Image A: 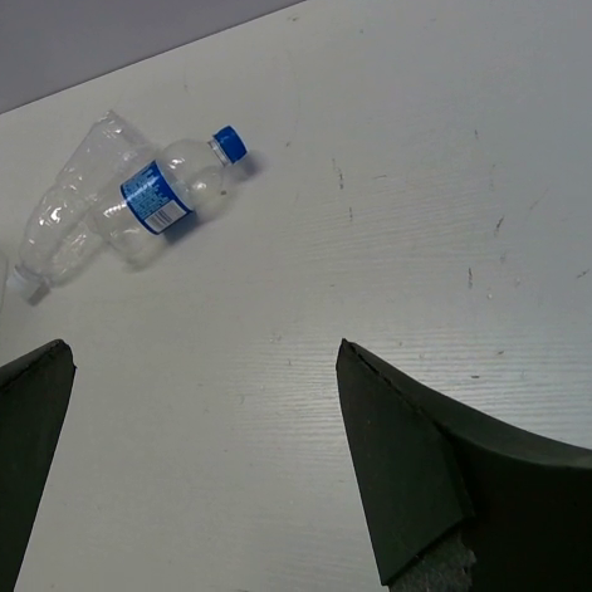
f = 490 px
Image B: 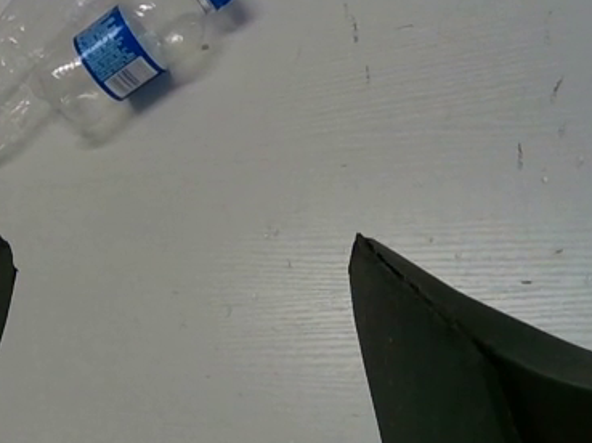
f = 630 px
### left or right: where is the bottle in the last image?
left

